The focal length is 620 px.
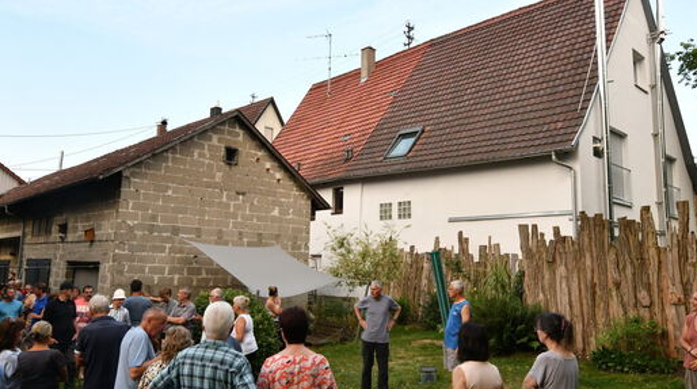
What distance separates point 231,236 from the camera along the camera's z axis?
1595 centimetres

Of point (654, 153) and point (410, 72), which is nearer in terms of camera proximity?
point (654, 153)

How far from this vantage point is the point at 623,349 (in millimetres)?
10875

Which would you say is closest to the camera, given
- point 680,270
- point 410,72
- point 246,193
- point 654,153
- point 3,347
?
point 3,347

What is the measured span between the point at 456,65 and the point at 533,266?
11.3 meters

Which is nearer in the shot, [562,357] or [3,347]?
[562,357]

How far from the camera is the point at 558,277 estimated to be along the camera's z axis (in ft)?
40.4

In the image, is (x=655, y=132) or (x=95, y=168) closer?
(x=95, y=168)

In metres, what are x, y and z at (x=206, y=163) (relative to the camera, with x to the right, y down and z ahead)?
(-3.54, -0.78, 15.52)

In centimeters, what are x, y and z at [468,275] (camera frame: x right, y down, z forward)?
(291, 197, 1515)

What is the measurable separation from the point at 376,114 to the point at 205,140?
30.8 ft

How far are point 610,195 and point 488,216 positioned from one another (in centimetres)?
341

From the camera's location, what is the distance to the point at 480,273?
587 inches

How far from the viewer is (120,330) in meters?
6.02

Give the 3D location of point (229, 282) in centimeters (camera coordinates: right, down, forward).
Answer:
(-300, 223, 1578)

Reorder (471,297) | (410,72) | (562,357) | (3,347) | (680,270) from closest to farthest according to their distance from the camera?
(562,357) → (3,347) → (680,270) → (471,297) → (410,72)

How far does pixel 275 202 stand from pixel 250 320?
811 centimetres

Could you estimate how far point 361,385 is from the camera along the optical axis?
9.48m

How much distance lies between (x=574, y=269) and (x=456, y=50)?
1309 centimetres

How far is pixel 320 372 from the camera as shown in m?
4.01

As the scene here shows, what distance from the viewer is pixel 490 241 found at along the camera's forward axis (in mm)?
15970

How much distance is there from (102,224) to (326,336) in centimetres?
620

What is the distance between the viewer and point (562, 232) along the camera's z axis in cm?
1589
